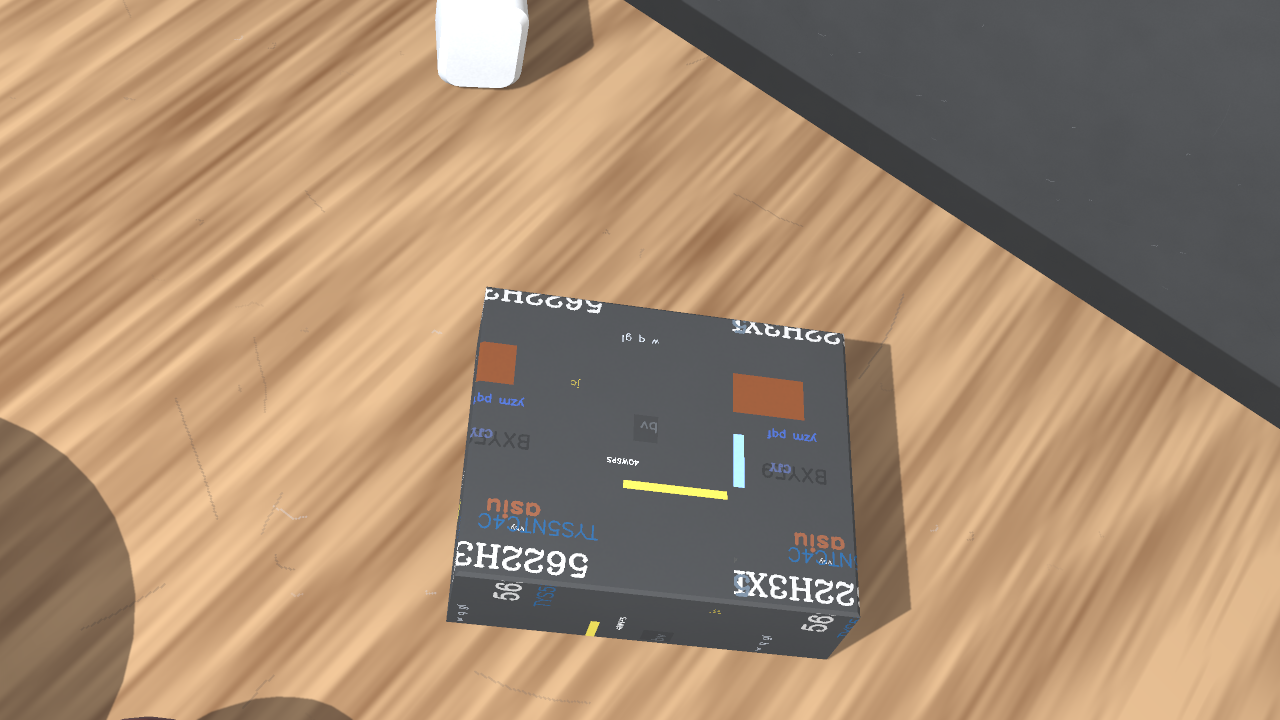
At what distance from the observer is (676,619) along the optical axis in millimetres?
315

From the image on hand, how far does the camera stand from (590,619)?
31.6 centimetres

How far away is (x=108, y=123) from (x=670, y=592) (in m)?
0.20

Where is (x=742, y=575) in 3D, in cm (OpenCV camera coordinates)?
(2.2, 4.7, 31.1)

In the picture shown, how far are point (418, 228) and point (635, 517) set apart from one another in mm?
111

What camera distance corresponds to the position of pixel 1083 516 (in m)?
0.37

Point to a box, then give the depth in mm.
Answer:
(656, 479), 319 mm

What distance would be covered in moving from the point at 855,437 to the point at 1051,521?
54 millimetres

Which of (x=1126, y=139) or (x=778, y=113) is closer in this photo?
(x=778, y=113)

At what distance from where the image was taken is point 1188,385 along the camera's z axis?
0.40m

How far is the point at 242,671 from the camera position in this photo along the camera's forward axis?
12.07 inches

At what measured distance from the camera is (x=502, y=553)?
0.994 ft

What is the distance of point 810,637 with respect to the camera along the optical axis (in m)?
0.32

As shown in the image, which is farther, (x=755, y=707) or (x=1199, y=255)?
(x=1199, y=255)

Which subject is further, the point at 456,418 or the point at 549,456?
the point at 456,418

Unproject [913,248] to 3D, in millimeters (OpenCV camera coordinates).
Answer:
(77, -32, 406)

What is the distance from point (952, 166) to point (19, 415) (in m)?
0.62

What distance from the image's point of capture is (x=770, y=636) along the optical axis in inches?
12.66
